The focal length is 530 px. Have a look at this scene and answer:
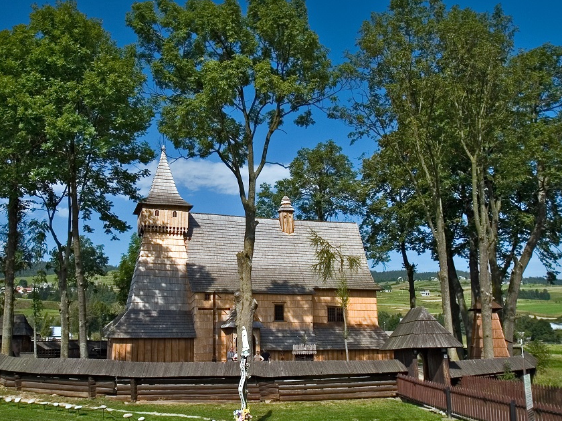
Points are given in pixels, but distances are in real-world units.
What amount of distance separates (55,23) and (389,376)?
69.7ft

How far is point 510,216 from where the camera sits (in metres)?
35.9

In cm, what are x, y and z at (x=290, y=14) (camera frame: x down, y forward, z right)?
(-786, 2110, 37)

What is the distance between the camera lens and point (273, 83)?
840 inches

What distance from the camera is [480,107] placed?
1061 inches

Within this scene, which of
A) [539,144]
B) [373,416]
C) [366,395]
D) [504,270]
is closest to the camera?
[373,416]

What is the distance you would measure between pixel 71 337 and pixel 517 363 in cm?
6663

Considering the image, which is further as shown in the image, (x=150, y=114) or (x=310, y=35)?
(x=150, y=114)

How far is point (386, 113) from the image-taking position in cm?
2868

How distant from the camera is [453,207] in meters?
37.3

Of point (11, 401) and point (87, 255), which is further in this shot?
point (87, 255)

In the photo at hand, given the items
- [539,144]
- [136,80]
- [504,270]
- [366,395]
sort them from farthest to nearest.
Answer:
[504,270] → [539,144] → [136,80] → [366,395]

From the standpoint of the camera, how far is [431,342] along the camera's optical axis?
802 inches

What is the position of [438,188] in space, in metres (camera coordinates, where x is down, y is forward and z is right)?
(-1.08, 26.80, 7.77)

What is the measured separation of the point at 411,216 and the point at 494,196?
17.4 ft

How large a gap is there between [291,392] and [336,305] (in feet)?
44.3

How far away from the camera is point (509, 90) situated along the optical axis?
26.5 metres

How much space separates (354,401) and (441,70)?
1689cm

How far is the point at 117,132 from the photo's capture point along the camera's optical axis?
79.3 ft

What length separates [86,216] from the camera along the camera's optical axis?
1095 inches

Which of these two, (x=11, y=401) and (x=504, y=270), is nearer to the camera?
(x=11, y=401)

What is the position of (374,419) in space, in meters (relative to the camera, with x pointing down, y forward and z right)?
(6.71, 17.18, 2.97)

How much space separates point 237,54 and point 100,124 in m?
7.67
